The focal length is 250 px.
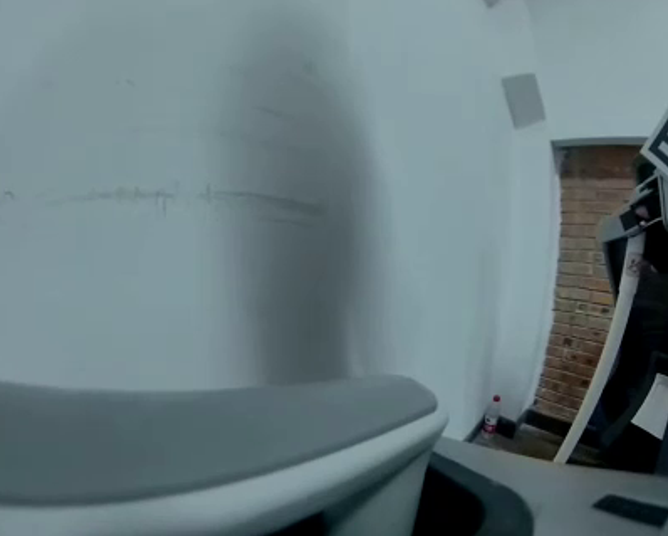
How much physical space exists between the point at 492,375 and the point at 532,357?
0.677 ft

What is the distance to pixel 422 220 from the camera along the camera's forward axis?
0.507 meters

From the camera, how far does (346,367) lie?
0.396 metres

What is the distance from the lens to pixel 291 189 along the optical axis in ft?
1.059

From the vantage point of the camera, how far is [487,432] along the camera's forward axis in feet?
3.189

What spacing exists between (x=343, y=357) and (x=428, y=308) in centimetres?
26.1

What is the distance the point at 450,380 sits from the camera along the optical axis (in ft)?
2.188

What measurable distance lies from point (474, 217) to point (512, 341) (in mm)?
677

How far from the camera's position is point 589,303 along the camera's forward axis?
0.837 metres

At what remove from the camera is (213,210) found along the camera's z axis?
0.265m

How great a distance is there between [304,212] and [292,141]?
93 millimetres

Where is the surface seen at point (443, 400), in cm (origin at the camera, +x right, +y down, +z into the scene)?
(32.9, 39.6, 65.3)

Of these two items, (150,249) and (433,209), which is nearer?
(150,249)

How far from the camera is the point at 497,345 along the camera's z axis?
3.155 ft

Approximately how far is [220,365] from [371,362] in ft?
0.872

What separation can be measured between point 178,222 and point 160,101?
0.130 meters

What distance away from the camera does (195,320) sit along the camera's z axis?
255mm

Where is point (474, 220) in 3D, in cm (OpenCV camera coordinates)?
(40.7, -14.8, 68.2)

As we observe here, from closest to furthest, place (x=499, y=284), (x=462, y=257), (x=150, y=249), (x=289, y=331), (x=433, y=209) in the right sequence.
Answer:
(x=150, y=249) < (x=289, y=331) < (x=433, y=209) < (x=462, y=257) < (x=499, y=284)

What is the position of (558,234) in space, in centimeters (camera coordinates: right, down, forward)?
(105.5, -19.6, 95.6)

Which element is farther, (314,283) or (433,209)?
(433,209)

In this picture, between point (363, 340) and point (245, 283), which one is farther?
point (363, 340)

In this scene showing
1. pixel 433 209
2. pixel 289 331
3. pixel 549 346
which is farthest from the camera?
pixel 549 346
